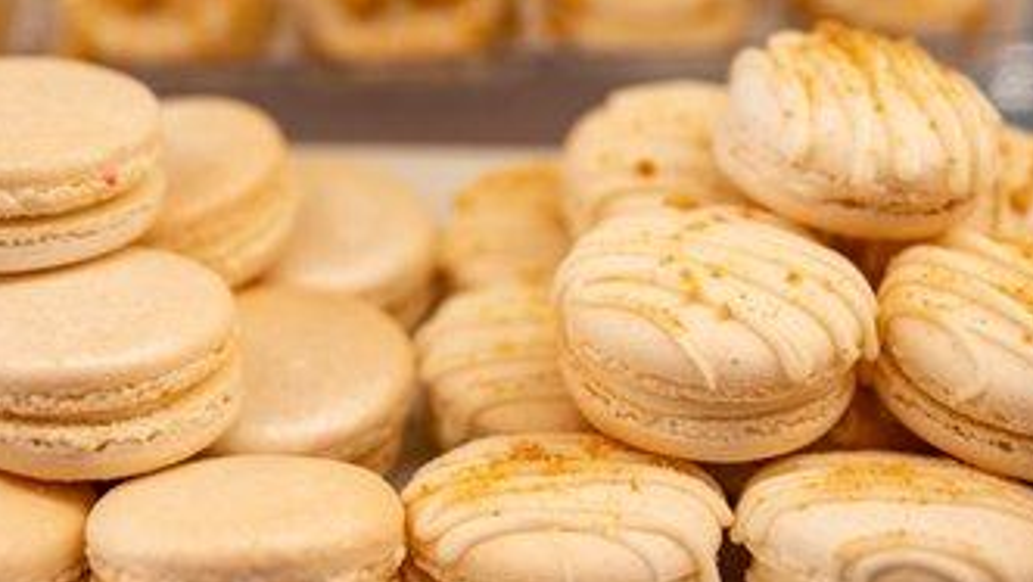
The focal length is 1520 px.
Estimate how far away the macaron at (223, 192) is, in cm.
25.8
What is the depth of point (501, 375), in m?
0.243
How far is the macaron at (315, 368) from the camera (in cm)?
23.6
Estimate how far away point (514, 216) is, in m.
0.283
